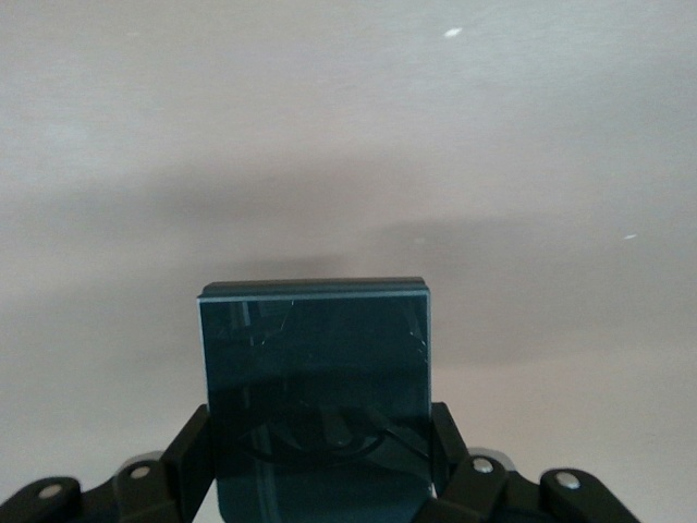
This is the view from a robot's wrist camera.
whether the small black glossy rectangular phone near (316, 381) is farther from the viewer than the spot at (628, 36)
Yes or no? No.
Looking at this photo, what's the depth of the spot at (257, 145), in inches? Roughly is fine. Maybe 8 in.
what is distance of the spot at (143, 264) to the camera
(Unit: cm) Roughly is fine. It's roughly 22 cm from the lens.
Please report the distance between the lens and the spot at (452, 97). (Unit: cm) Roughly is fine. About 20 cm from the camera.
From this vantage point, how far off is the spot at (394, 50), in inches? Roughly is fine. It's 7 in away.
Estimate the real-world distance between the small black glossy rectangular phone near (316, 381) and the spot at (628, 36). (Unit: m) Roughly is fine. It comes to 0.20 m.
